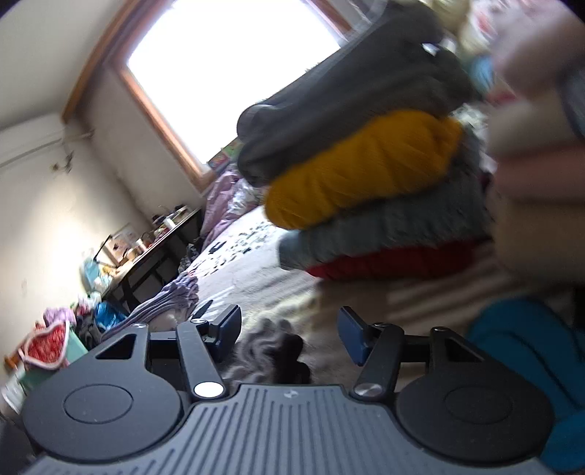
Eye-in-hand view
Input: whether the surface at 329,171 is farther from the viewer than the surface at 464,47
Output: No.
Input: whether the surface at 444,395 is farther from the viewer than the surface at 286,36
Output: No.
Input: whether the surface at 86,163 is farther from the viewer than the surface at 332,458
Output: Yes.
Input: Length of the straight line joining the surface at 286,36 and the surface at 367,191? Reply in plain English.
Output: The Euclidean distance from the surface at 286,36 to the surface at 367,191 measures 174.0 centimeters.
